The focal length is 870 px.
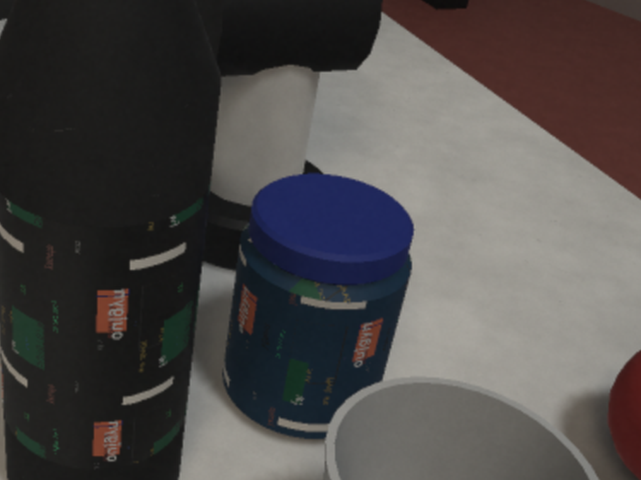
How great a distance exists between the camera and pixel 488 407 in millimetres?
323

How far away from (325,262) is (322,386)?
0.209 feet

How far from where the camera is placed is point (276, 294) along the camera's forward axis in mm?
367

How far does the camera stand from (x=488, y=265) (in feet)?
1.84

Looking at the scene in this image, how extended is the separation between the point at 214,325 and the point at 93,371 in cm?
17.4

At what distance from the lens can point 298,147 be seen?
50.2cm

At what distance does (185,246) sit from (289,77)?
20.2 centimetres

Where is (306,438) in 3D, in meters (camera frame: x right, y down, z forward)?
(-0.007, 0.090, 0.404)

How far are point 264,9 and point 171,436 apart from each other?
0.703 feet

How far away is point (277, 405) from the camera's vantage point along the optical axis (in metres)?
0.40

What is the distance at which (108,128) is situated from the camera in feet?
0.81

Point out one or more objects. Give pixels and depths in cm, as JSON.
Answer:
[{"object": "jar", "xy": [315, 299], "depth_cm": 36.2}]

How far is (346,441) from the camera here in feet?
1.01

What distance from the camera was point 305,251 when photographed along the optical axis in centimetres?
35.5

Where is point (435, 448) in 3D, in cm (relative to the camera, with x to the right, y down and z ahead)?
(4.0, 7.6, 33.4)
